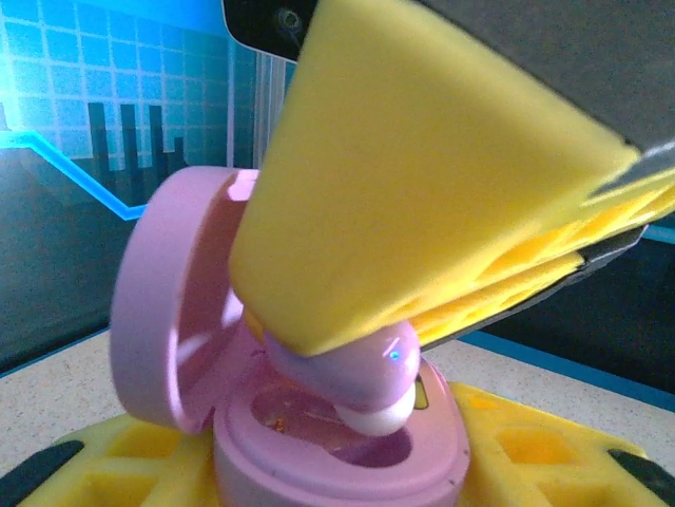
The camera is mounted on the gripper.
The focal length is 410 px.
Please tell me the depth of the lid at (170, 306) as seen from the camera. Answer in cm. A rough figure will do. Write numbers in words. Four centimetres.
What is the depth value of the purple earbud at (359, 374), in cm? A rough figure will do. Write numbers in words. Five centimetres.
Estimate the extra distance from the camera to the spot at (468, 336) compared with the pink-purple charging case at (317, 469). Answer in cm. A rough figure will do. Write numbers in words. Sixty-one centimetres.
From where the camera stands, is the spot at (37, 375) or the spot at (259, 66) closer? The spot at (37, 375).
